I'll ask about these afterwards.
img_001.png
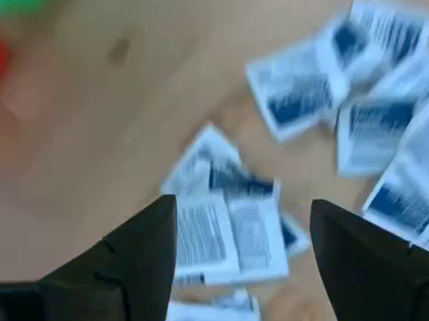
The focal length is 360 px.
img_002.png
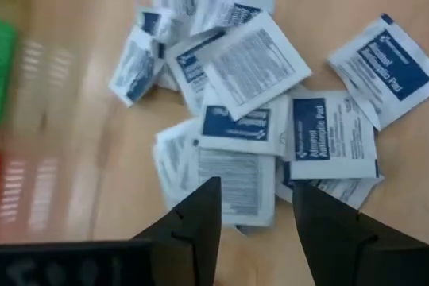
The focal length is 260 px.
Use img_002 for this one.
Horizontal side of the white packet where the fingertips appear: left
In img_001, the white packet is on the right.
